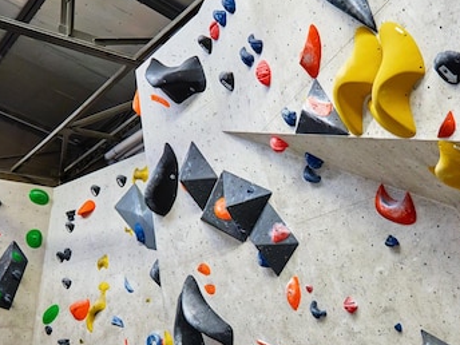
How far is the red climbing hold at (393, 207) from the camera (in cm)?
257.0
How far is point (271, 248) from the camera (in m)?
3.211
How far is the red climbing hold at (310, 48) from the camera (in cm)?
251.2
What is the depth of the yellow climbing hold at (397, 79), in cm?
204.7
